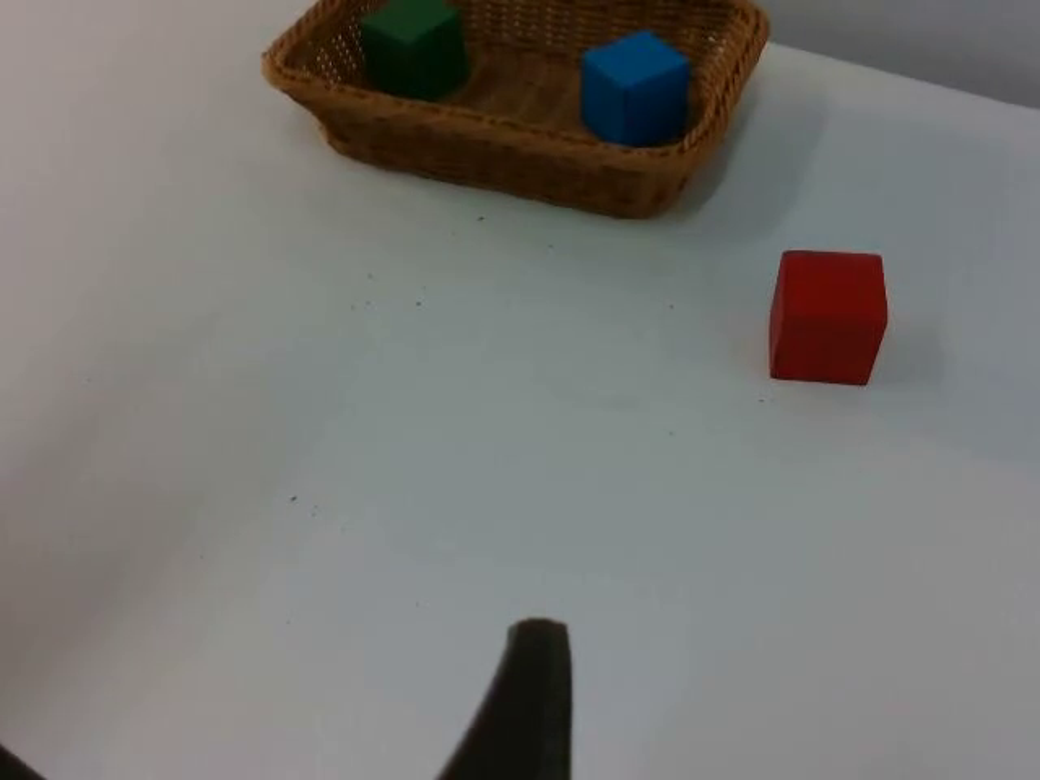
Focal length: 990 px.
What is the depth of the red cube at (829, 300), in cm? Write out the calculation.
Actual size ≈ 6.8 cm
Endpoints: (825, 383), (832, 252)
Size in pixels = √((832 - 825)² + (383 - 252)²) = 131 px
Depth = focal length × actual size / size in pixels = 990 × 6.8 / 131 = 51.4 cm
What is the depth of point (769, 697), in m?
0.411
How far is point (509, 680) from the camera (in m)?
0.100
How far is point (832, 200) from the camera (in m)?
0.621
